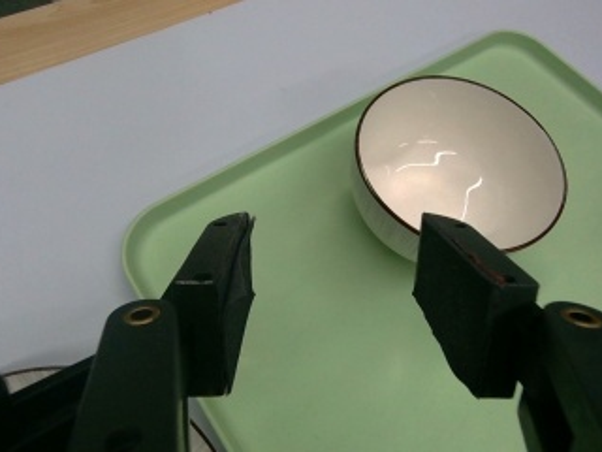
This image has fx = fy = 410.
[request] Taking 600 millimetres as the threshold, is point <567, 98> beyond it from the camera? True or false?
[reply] False
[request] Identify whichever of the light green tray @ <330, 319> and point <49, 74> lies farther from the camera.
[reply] Point <49, 74> is more distant.
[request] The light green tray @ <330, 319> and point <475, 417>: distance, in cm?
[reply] Just about 9.5 centimetres.
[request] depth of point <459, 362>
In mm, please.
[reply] 85 millimetres or so.
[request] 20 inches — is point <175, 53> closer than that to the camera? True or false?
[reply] True
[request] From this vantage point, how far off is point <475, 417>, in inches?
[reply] 8.8 inches or so.
